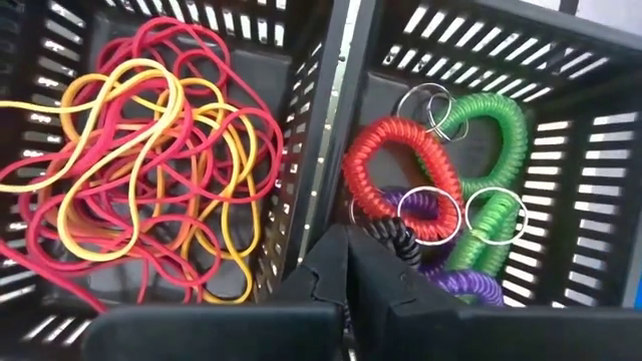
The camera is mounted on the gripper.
1. which one closer to camera, point column 561, row 112 or point column 325, row 158? Return JSON.
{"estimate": "point column 325, row 158"}
2. Check whether the distance from the camera to point column 609, row 238 is below 7.2 centimeters. Return JSON.
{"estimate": false}
3. Work out how far point column 617, row 212 is from the camera's viewpoint. Give it in centimetres. Return JSON.
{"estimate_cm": 11.7}
